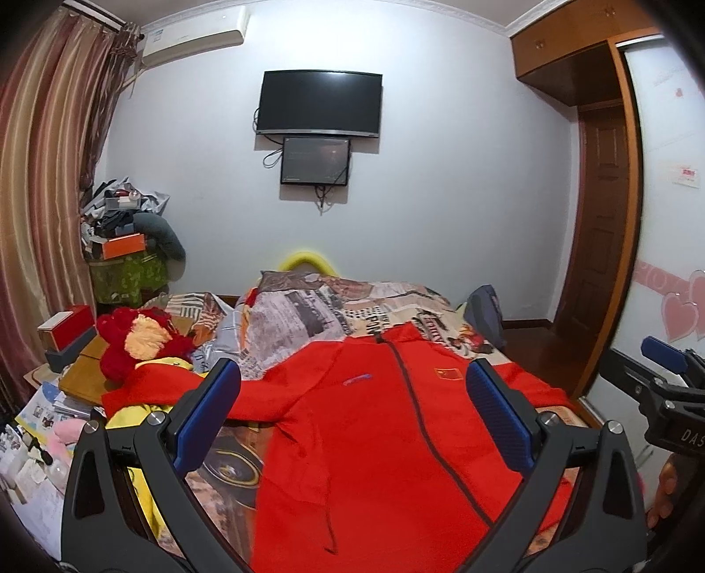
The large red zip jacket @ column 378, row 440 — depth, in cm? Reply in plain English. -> From the viewpoint of this photo, the large red zip jacket @ column 378, row 440 is 38.5 centimeters away.
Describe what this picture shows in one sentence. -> A red zip jacket is spread out on a cluttered bed in a bedroom, with gripper jaws in the foreground and two screens mounted on the white wall behind.
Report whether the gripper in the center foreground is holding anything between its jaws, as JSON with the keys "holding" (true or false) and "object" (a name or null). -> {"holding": false, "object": null}
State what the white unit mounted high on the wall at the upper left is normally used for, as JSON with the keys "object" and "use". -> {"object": "air conditioner", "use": "cooling or heating the air in a room"}
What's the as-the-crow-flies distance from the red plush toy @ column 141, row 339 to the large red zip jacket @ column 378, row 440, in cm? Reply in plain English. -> The estimated distance from the large red zip jacket @ column 378, row 440 to the red plush toy @ column 141, row 339 is 59.4 centimeters.
